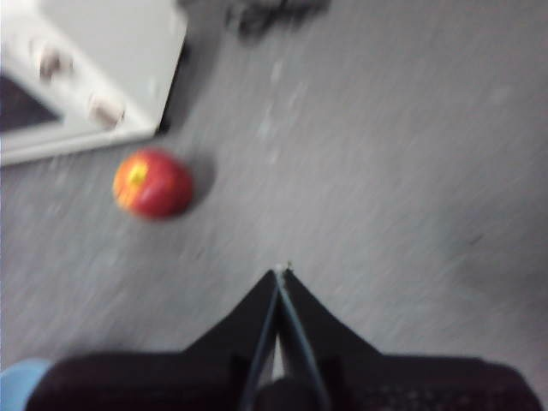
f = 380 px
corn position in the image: Can't see any corn
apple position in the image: column 152, row 184
